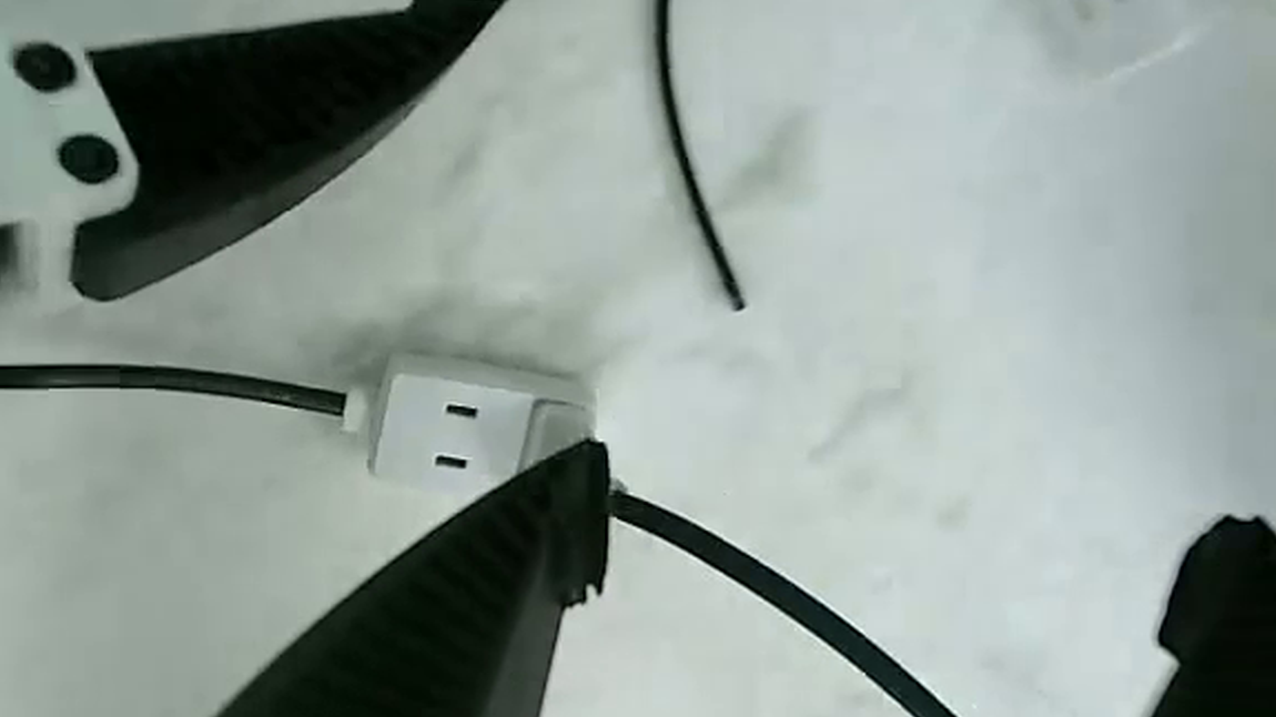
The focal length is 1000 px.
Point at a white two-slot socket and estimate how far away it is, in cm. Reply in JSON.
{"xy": [464, 427], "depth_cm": 22.5}
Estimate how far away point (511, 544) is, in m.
0.113
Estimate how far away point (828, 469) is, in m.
0.243
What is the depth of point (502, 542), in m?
0.113
